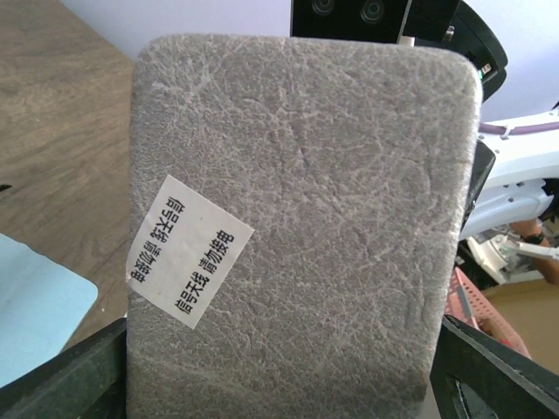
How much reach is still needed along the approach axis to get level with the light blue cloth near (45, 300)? Estimated 152mm.
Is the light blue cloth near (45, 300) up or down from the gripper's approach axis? The gripper should go down.
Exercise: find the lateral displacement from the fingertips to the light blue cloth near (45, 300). 198mm left, roughly.
